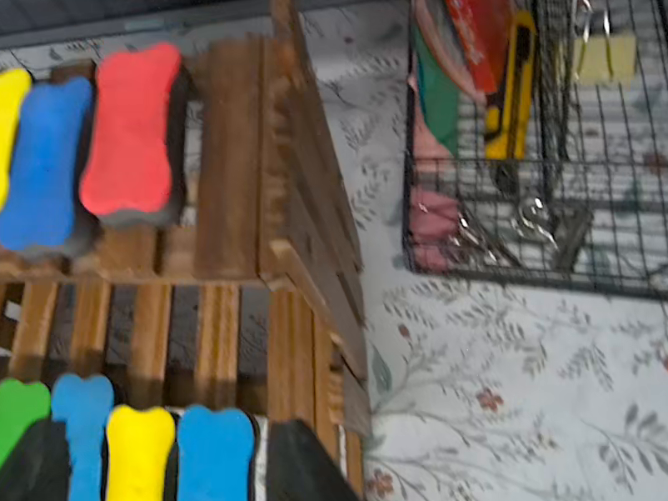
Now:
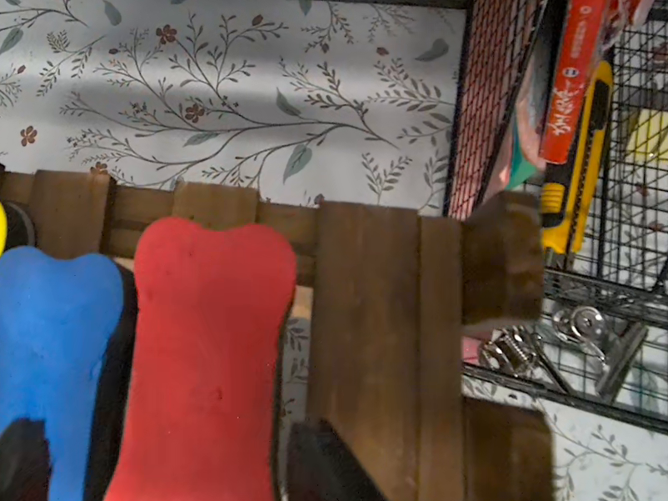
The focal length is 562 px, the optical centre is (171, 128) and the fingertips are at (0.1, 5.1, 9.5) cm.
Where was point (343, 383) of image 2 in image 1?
[219, 122]
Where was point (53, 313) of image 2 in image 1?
[54, 107]
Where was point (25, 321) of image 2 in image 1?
[40, 116]
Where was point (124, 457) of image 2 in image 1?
[92, 158]
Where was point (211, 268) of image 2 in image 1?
[138, 70]
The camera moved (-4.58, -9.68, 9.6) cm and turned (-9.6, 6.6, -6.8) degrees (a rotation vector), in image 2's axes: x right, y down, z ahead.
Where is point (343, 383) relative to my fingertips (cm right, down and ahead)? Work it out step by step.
Same point in image 1: (219, 122)
Lens distortion: small
Without the rotation = (219, 122) rotated by (9.6, -6.6, 6.8) degrees = (160, 29)
Disparity in y = 29 - 383 = -354 px
Pixels from centre = 29 - 128 = -99 px
Depth = (focal length * move down - pixels from centre * move ahead) / disparity = (562 * (-9.68) - (-99) * 9.6) / (-354) = (-5440.16 - (-950.4)) / (-354) = -4489.76 / (-354) = 12.7 cm
Right of the camera: about 3.9 cm
Down from the camera: about 5.4 cm
From the fingertips = (right, down, depth) - fingertips = (3.9, 5.4, 12.7) - (0.1, 5.1, 9.5) = (3.8, 0.3, 3.2) cm
Would the fingertips close on that exact spot? no
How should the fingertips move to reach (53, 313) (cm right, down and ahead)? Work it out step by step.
Same point in image 1: (54, 107)
Lens distortion: small
Without the rotation = (54, 107) rotated by (9.6, -6.6, 6.8) degrees = (-10, -10)
Disparity in y = -10 - 313 = -323 px
Pixels from centre = -10 - 128 = -138 px
Depth = (focal length * move down - pixels from centre * move ahead) / disparity = (562 * (-9.68) - (-138) * 9.6) / (-323) = (-5440.16 - (-1324.8)) / (-323) = -4115.36 / (-323) = 12.7 cm
Right of the camera: about -2.7 cm
Down from the camera: about 3.9 cm
From the fingertips = (right, down, depth) - fingertips = (-2.7, 3.9, 12.7) - (0.1, 5.1, 9.5) = (-2.8, -1.2, 3.2) cm
Would the fingertips close on that exact spot? no
